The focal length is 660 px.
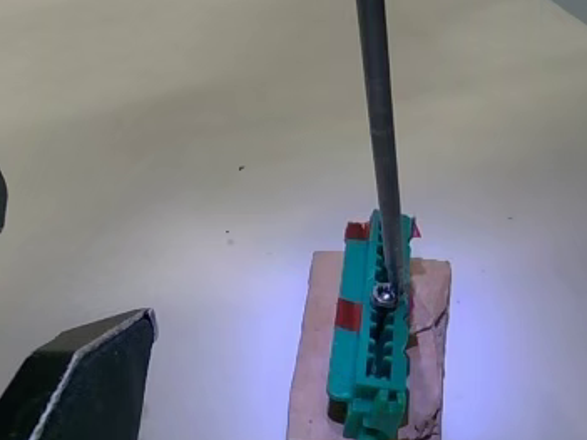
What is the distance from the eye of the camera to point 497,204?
0.521ft

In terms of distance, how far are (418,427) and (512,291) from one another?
0.132ft

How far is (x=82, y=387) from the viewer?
0.074 meters

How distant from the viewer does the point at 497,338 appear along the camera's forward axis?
0.415ft

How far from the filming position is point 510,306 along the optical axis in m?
0.132

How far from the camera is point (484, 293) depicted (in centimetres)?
13.7

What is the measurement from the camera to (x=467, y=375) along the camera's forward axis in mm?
121

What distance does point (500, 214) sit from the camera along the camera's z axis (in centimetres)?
15.6

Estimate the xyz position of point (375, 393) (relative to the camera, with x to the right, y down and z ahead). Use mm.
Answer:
(14, 29, 108)

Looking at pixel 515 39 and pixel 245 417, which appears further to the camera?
pixel 515 39

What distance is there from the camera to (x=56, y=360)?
2.95 inches

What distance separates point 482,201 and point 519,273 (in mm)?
27

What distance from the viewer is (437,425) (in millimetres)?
112

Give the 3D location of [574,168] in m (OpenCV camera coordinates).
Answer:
(0.073, -0.014, 0.168)

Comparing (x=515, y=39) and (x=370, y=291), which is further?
(x=515, y=39)

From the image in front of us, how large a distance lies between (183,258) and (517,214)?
3.17 inches

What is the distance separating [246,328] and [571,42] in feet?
0.519

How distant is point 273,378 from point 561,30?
172mm

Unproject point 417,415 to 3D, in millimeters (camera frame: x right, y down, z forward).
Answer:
(22, 35, 113)
